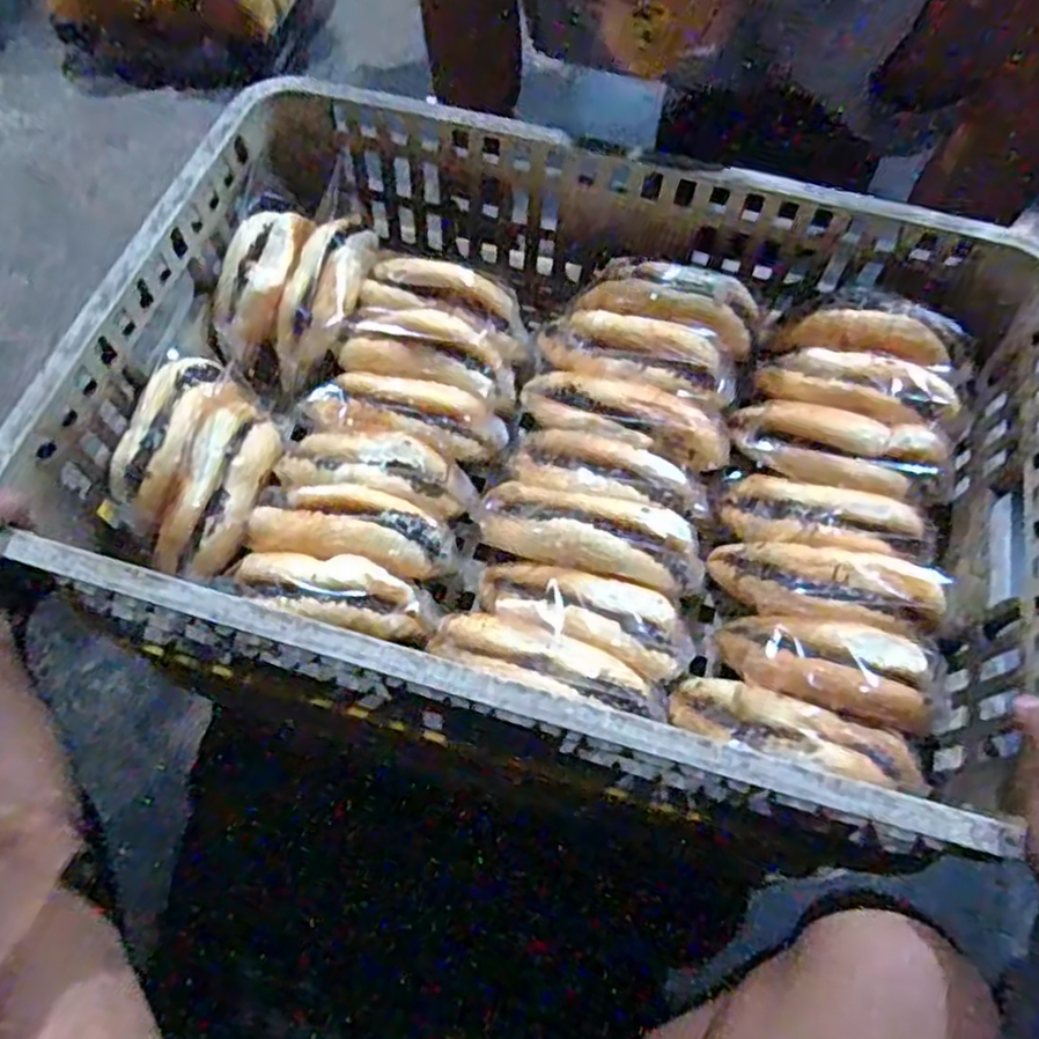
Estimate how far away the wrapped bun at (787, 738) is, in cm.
46.1
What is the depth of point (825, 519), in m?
0.522
